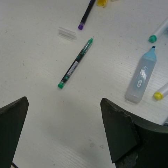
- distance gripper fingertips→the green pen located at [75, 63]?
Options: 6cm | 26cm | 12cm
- 12cm
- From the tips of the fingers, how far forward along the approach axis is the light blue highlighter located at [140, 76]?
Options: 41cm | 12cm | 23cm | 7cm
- 7cm
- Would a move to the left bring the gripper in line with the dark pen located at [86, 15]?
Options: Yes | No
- No
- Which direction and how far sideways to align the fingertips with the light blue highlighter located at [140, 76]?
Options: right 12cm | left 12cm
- right 12cm
